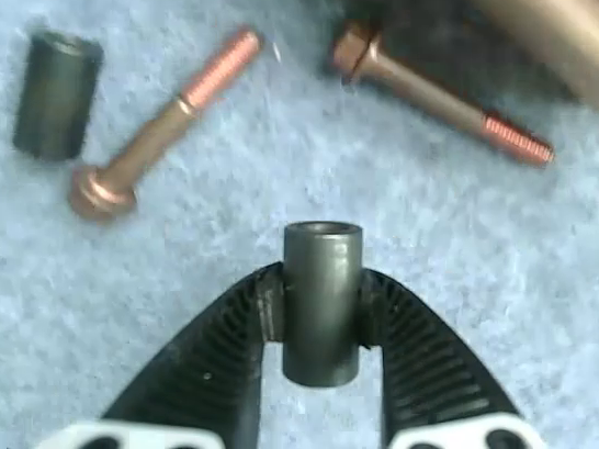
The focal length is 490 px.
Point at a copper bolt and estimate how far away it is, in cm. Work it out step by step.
Location: (102, 195)
Opposite edges: (77, 212), (243, 70)
Apparent size = √((243 - 77)² + (212 - 70)²) = 218 px
True size ≈ 6.8 cm
Distance = focal length × true size / apparent size = 490 × 6.8 / 218 = 15.3 cm
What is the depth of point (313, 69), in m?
0.145
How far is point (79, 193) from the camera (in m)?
0.147
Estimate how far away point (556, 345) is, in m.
0.178
